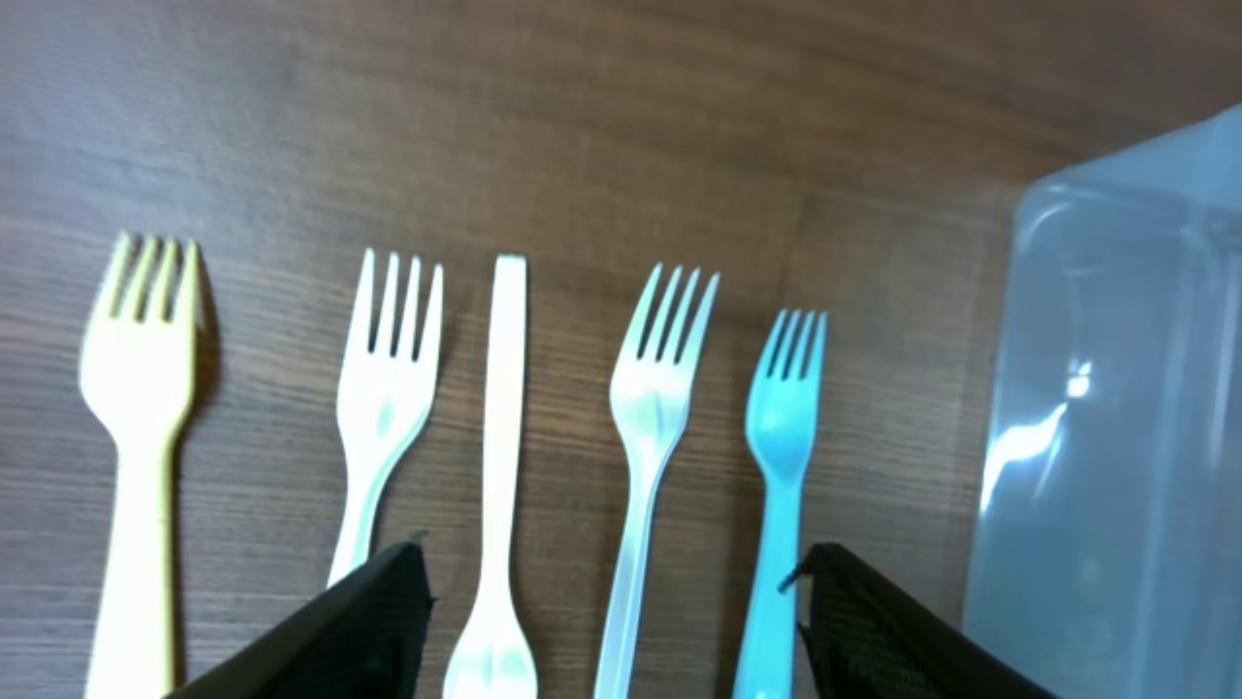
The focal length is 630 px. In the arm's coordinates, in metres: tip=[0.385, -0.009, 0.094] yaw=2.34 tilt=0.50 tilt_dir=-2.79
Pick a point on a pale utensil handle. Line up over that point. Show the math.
Pale utensil handle: pixel (130, 651)
Where the gripper would land: (546, 457)
Error right in the picture: about -0.114 m
Error up in the picture: about -0.050 m
Picture right, in the arm's axes = (cos(yaw), sin(yaw)) = (cos(2.34), sin(2.34)) = (-0.696, 0.718)
Picture up, in the arm's axes = (-sin(yaw), cos(yaw)) = (-0.718, -0.696)
Move = error right * picture right + error up * picture up = -0.114 * (-0.696, 0.718) + (-0.050) * (-0.718, -0.696) = (0.115, -0.047) m
Target = tip + move = (0.385, -0.009) + (0.115, -0.047) = (0.500, -0.056) m
Distance to move = sqrt(0.115^2 + (-0.047)^2) = 0.124 m
Lined up to begin with (within 0.02 m)? 0.124 >= 0.02, so no
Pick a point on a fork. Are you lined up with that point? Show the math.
Fork: pixel (385, 389)
Where the gripper would land: (546, 457)
Error right in the picture: about -0.048 m
Error up in the picture: about 0.022 m
Picture right, in the arm's axes = (cos(yaw), sin(yaw)) = (cos(2.34), sin(2.34)) = (-0.696, 0.718)
Picture up, in the arm's axes = (-sin(yaw), cos(yaw)) = (-0.718, -0.696)
Move = error right * picture right + error up * picture up = -0.048 * (-0.696, 0.718) + 0.022 * (-0.718, -0.696) = (0.018, -0.050) m
Target = tip + move = (0.385, -0.009) + (0.018, -0.050) = (0.403, -0.059) m
Distance to move = sqrt(0.018^2 + (-0.050)^2) = 0.053 m
Lined up (within 0.02 m)? 0.053 >= 0.02, so no
